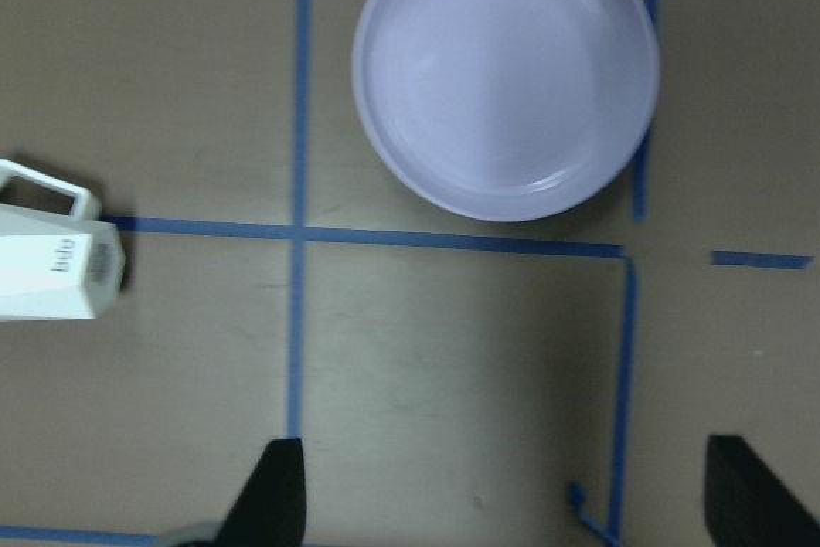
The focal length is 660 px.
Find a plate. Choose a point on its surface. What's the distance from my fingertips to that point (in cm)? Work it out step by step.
Where the fingertips would meet: pixel (507, 444), depth ≈ 16.0 cm
Plate: pixel (504, 51), depth ≈ 45.3 cm
Forward = object depth − fingertip depth = 45.3 − 16.0 = 29.3 cm
Right of the fingertips ≈ 2.0 cm
Down from the fingertips ≈ -16.5 cm
Total distance = √(forward² + right² + down²) = √(29.3² + 2.0² + (-16.5)²) = 33.7 cm
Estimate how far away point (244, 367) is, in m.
0.478
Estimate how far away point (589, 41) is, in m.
0.451
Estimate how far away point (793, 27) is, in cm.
46.0
